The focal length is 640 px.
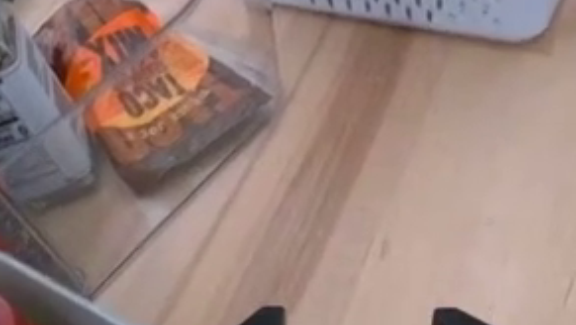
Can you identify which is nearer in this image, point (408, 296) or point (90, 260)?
point (408, 296)

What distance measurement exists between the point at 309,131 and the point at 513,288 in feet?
0.395

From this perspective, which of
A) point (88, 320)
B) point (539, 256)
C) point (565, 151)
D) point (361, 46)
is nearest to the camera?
point (88, 320)

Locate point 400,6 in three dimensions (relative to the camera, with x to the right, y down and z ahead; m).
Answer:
(0.056, -0.076, 0.327)

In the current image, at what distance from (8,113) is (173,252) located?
8.6 centimetres

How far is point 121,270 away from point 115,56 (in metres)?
0.117

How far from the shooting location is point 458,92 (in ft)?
0.996

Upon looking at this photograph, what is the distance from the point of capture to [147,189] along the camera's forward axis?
30.1 centimetres

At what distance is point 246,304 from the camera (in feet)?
0.825

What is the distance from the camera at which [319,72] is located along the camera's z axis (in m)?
0.333

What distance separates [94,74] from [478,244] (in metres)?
0.204

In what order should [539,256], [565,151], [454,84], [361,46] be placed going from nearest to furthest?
[539,256], [565,151], [454,84], [361,46]

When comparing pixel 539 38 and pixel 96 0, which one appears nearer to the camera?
pixel 539 38

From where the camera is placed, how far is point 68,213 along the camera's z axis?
30.0 cm

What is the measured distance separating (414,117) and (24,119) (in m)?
0.169

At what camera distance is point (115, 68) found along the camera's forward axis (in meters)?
0.331

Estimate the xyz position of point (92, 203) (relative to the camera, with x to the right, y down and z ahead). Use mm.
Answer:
(-91, 19, 301)

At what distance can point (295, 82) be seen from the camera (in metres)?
0.332

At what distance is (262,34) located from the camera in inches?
13.22

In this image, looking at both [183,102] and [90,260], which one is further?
[183,102]

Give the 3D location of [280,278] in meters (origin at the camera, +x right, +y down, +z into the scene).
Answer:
(-0.003, 0.047, 0.257)

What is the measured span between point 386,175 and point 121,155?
123 millimetres

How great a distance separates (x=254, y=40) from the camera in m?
0.339
